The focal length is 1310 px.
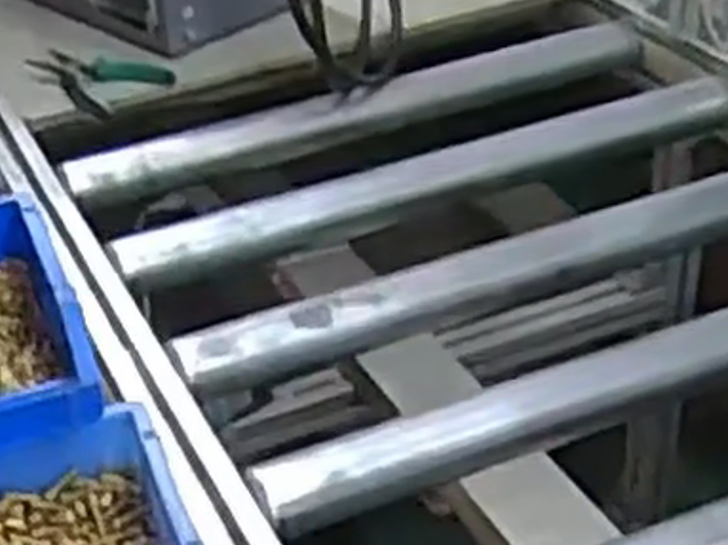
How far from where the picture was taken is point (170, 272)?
1.012 metres

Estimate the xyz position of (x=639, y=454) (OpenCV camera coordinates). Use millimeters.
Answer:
(319, 213, 1572)

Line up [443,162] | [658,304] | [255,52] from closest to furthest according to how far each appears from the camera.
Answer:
[443,162]
[255,52]
[658,304]

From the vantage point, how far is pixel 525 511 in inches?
42.71

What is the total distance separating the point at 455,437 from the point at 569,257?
22.2cm

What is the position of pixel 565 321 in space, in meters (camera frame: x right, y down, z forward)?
(0.213, 0.053, 1.432)

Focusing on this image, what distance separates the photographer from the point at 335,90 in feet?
3.955

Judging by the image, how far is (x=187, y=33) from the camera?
1.287m

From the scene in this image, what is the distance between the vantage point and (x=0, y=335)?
0.727 metres

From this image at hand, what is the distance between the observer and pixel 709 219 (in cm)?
105.2

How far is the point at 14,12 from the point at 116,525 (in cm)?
88.7

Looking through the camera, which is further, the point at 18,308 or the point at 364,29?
the point at 364,29

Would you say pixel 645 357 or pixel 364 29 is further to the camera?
pixel 364 29

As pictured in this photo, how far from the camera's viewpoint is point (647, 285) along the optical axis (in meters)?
1.441

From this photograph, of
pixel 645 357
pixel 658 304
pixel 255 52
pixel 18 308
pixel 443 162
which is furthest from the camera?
pixel 658 304

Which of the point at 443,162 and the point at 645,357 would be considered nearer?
the point at 645,357

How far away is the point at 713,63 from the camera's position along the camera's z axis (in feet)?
4.135

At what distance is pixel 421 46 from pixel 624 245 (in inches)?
19.80

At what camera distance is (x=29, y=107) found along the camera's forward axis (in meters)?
1.198

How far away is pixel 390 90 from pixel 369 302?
0.345m

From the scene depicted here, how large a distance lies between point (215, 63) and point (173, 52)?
0.043 meters

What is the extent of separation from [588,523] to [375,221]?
0.308 m

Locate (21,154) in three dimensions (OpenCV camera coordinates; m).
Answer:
(-0.301, -0.104, 1.137)
